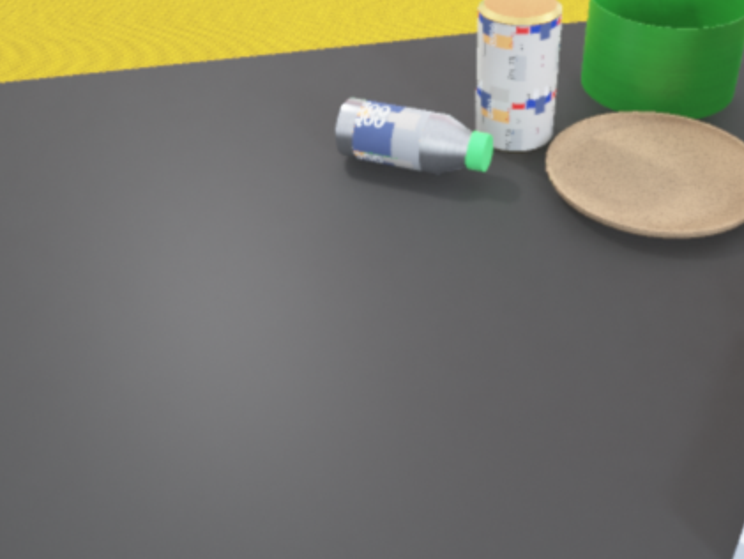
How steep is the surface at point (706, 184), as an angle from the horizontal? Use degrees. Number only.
0
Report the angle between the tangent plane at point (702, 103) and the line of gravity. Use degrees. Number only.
0
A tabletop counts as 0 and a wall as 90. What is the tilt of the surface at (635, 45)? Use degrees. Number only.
90
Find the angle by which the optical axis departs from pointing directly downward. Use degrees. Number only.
49
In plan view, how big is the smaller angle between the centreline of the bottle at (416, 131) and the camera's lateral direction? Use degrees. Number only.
24
